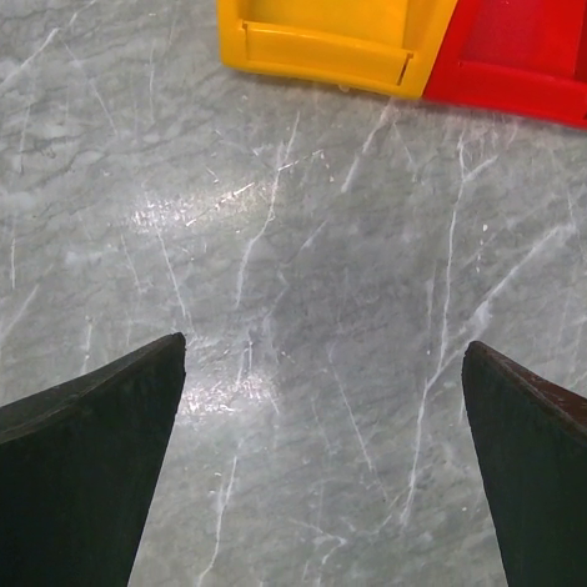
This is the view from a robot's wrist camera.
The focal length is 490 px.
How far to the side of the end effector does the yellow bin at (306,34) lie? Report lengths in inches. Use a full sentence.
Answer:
The arm's lateral step to align the jaws with the yellow bin at (306,34) is 0.6 in to the left.
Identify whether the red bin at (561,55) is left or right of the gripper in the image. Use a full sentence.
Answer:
In this image, the red bin at (561,55) sits on the gripper's right.
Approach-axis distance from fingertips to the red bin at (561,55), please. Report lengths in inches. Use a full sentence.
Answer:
Along the gripper's pointing direction, the red bin at (561,55) lies ahead of the fingertips by 9.9 in.
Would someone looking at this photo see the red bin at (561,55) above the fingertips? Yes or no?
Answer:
Yes.
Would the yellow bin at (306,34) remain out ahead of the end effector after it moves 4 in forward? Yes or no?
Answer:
Yes
